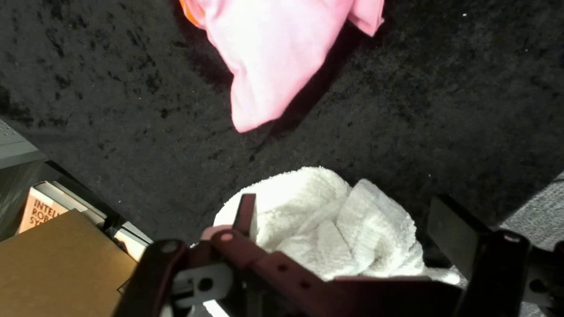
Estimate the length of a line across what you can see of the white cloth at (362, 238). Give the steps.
Actual size ≈ 15.4 cm
Edge pixels: (253, 184), (454, 283)
Size in the image = √((454 - 253)² + (283 - 184)²) = 224 px
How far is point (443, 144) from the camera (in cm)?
21.5
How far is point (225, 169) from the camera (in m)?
0.260
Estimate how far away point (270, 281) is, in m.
0.086
